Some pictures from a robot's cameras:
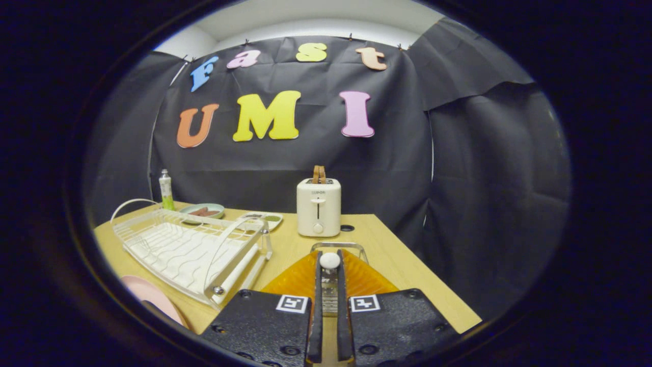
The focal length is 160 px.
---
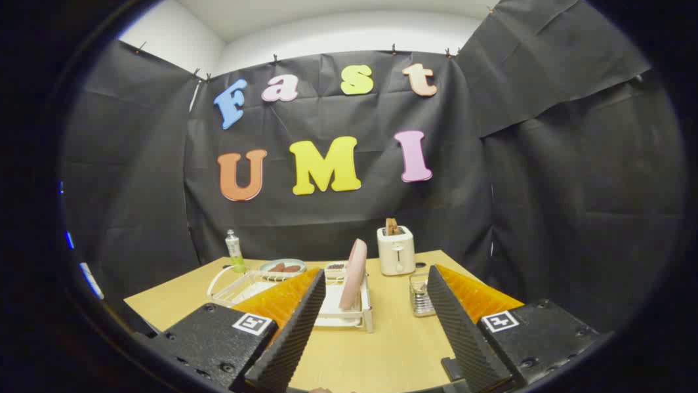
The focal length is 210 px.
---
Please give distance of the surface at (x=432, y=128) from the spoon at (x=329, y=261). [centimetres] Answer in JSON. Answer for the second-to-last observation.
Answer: {"result_cm": 92.9}
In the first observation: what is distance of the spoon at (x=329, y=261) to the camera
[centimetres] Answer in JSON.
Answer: {"result_cm": 11.4}
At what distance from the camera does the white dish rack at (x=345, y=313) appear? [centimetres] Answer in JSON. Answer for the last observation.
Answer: {"result_cm": 36.9}
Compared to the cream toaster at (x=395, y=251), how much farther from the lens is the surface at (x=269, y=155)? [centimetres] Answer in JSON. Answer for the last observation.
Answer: {"result_cm": 38.2}
